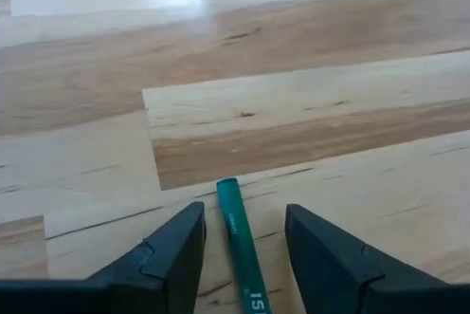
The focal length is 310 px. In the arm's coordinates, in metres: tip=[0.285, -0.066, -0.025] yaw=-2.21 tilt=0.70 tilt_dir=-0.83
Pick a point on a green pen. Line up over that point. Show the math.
Green pen: pixel (241, 249)
Where the gripper would land: (247, 220)
Error right in the picture ≈ -0.007 m
Error up in the picture ≈ -0.012 m
Picture right, in the arm's axes = (cos(yaw), sin(yaw)) = (cos(-2.21), sin(-2.21)) = (-0.597, -0.803)
Picture up, in the arm's axes = (-sin(yaw), cos(yaw)) = (0.803, -0.597)
Move = error right · picture right + error up · picture up = -0.007 · (-0.597, -0.803) + (-0.012) · (0.803, -0.597) = (-0.005, 0.013) m
Target = tip + move = (0.285, -0.066) + (-0.005, 0.013) = (0.280, -0.053) m
Length of the move = √((-0.005)² + 0.013²) = 0.014 m
Lined up before moving (within 0.02 m)? 0.014 < 0.02, so yes
